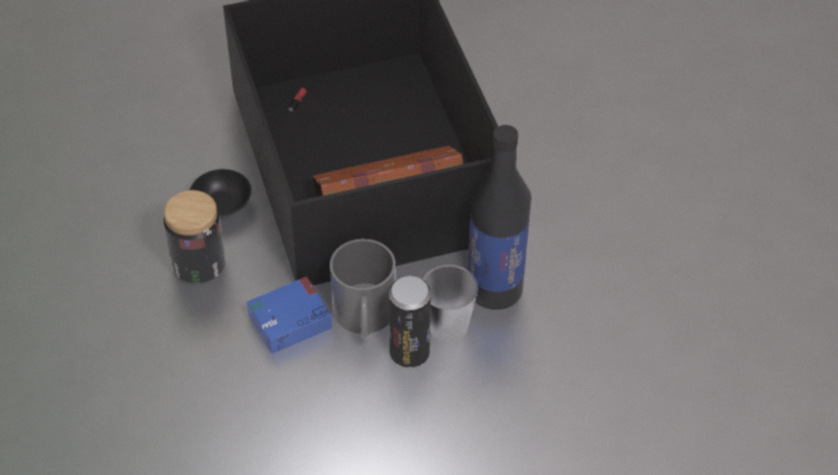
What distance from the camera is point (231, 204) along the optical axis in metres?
2.17

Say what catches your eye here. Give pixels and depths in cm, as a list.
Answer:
- bottle (500, 226): 192.2 cm
- cup (451, 301): 203.6 cm

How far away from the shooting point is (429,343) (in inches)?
77.89

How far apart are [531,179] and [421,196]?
0.26m

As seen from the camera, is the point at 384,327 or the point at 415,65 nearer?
the point at 384,327

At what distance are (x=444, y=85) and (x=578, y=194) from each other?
0.855 feet

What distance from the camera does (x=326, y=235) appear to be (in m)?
2.01

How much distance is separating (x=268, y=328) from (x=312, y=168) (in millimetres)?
312

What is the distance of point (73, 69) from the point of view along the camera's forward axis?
92.45 inches

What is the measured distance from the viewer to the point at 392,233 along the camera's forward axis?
204.7 centimetres

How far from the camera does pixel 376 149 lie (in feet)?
7.35

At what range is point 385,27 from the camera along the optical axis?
2.31 m

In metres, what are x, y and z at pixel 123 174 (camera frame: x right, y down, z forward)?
(-0.428, -0.091, 2.209)

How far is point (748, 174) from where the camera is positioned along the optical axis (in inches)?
87.24

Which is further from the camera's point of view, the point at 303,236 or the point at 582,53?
the point at 582,53

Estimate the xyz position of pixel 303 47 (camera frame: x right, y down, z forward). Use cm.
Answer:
(-17.2, -28.5, 228.9)

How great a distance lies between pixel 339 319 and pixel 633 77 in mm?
644
